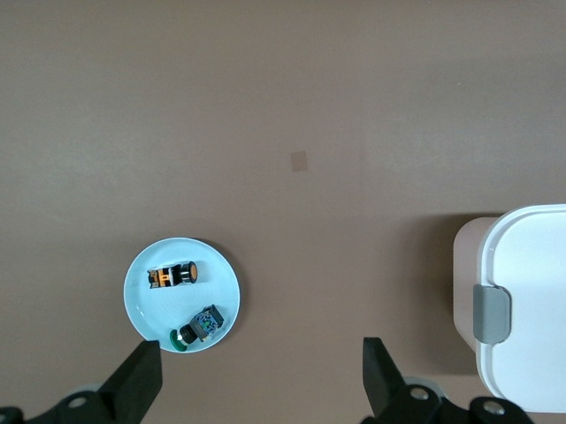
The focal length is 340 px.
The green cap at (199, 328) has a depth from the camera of 20.6 inches.
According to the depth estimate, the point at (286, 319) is 21.6 inches from the camera.
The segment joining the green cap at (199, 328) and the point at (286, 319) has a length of 5.4 inches.
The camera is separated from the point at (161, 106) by 21.1 inches.
